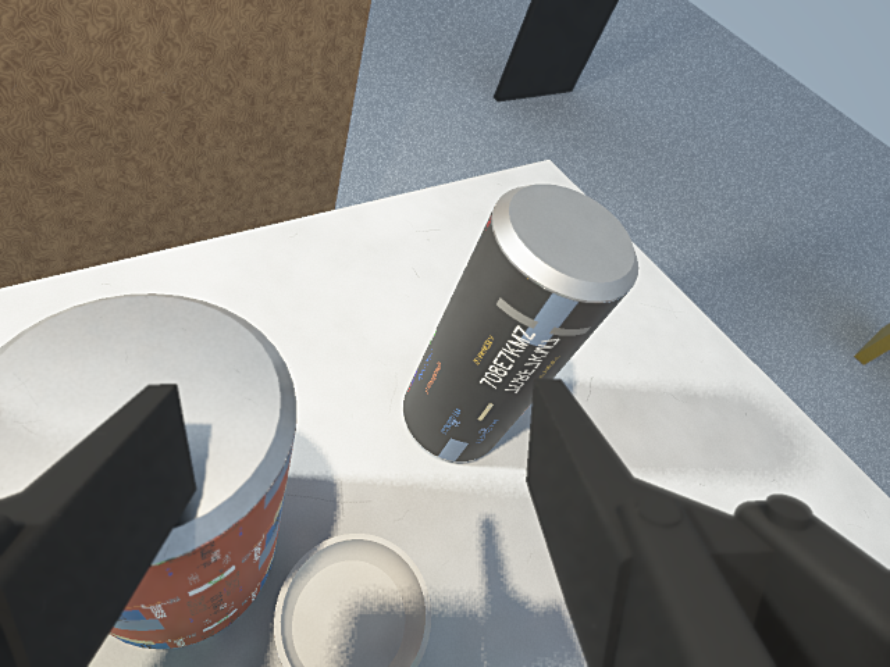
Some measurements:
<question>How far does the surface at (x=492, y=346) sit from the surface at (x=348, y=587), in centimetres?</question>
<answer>11.4</answer>
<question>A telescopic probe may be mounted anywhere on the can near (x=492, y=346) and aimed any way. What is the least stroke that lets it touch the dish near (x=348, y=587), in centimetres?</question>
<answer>5.0</answer>
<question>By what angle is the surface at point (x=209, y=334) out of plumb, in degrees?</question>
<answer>90</answer>
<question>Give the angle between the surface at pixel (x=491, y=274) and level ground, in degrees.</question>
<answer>90</answer>
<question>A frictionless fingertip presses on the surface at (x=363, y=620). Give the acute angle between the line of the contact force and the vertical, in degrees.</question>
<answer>0</answer>
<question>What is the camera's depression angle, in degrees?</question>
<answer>50</answer>
